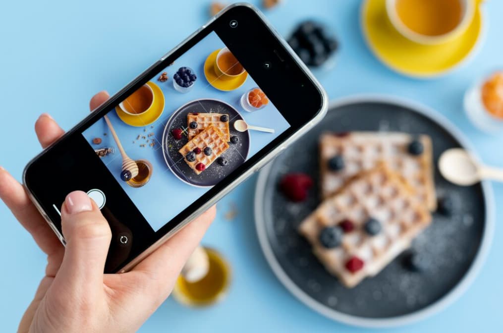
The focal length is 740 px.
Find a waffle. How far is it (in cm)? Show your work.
Pixel: (358, 209)
Edges: (320, 259), (411, 190)
Size in the image = sqrt((411 - 320)^2 + (259 - 190)^2) = 114 px
True size ≈ 12.6 cm
Distance from the camera = focal length * true size / size in the image = 740 * 12.6 / 114 = 81.8 cm
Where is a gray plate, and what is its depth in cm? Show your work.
Pixel: (396, 278)
Edges: (261, 176), (474, 270)
Size in the image = sqrt((474 - 261)^2 + (270 - 176)^2) = 233 px
True size ≈ 25.7 cm
Distance from the camera = focal length * true size / size in the image = 740 * 25.7 / 233 = 81.6 cm
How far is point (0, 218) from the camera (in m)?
0.836
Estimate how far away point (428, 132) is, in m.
0.835
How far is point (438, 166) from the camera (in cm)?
83.0
